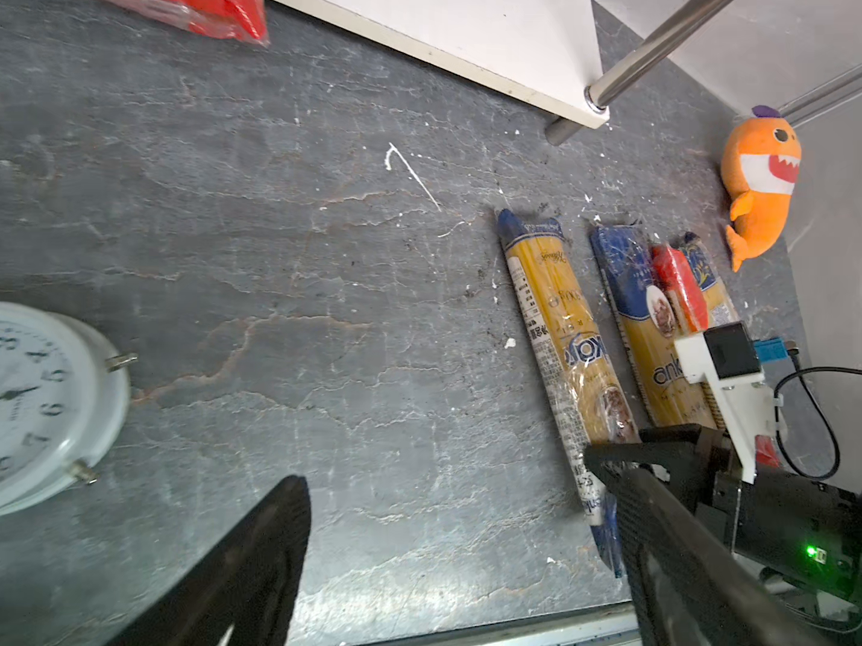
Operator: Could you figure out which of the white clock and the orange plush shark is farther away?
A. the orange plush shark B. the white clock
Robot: A
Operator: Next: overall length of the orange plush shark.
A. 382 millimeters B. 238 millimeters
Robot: B
